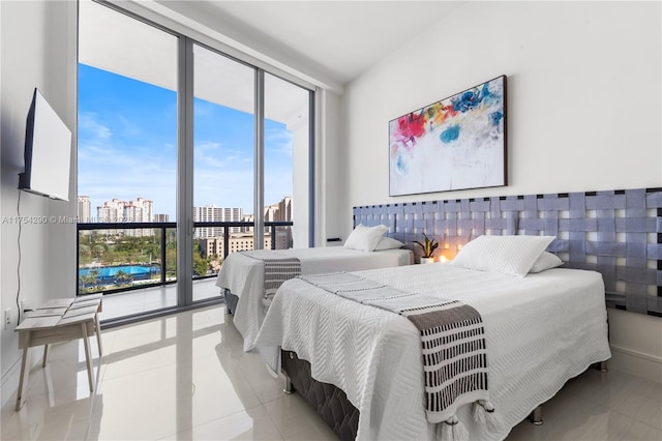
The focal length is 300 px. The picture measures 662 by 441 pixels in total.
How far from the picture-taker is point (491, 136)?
8.79 feet

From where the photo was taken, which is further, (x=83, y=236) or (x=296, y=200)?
(x=296, y=200)

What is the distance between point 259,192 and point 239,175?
0.32 meters

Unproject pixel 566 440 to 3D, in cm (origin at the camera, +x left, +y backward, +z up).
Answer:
(-106, -135, -99)

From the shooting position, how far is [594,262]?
2092 mm

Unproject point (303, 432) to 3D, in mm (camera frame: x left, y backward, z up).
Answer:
(130, -1427, -1007)

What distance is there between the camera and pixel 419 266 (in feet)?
7.61

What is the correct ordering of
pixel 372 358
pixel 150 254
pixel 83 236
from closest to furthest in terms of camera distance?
1. pixel 372 358
2. pixel 83 236
3. pixel 150 254

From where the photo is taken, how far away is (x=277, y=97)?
4336mm

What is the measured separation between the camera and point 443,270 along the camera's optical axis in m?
2.17

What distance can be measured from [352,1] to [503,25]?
1430mm

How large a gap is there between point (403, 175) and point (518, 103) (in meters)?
1.36

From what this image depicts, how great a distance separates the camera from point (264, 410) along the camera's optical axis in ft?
5.21

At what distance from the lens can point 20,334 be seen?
161 centimetres

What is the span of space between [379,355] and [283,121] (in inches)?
156

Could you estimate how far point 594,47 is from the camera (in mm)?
2102

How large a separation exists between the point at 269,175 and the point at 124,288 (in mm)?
2203

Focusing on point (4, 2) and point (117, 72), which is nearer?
point (4, 2)

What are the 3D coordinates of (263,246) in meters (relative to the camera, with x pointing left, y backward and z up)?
(0.92, -4.06, -0.36)

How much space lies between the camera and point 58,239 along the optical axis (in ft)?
8.47

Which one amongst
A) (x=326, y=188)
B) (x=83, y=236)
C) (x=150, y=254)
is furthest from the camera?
(x=326, y=188)

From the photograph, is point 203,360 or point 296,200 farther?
point 296,200

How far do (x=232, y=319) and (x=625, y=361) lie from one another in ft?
10.3
